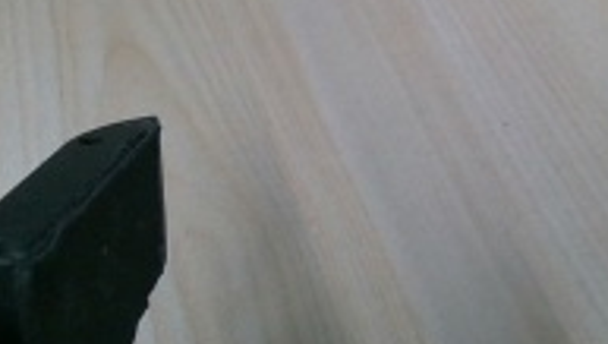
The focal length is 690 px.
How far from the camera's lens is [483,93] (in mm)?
149

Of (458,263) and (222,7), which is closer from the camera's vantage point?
(458,263)

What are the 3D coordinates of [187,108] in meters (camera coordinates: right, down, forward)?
(-0.026, -0.014, 0.153)

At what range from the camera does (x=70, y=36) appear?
0.165 meters

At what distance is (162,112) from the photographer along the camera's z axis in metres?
0.154

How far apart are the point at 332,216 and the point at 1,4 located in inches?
3.91

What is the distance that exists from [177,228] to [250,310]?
23 mm

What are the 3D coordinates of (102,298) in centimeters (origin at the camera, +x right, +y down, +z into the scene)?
(-2.2, 1.3, 7.8)

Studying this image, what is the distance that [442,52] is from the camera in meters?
0.155

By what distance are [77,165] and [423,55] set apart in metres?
0.095

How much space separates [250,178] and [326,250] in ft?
0.074

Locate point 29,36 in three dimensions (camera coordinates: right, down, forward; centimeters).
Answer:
(-6.5, -3.3, 16.6)

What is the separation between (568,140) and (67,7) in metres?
0.122

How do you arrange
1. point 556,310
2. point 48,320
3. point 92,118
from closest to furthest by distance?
point 48,320 → point 556,310 → point 92,118

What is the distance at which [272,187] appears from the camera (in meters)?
0.144

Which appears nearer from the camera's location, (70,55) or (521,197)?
(521,197)

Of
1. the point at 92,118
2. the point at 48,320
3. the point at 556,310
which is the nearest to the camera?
the point at 48,320

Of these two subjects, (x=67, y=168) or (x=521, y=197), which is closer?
(x=67, y=168)

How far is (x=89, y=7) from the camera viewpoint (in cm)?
16.8

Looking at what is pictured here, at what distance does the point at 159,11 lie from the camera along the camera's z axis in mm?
166

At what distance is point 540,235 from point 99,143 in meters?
0.088

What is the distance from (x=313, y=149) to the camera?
0.481 ft

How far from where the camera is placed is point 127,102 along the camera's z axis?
15.6cm
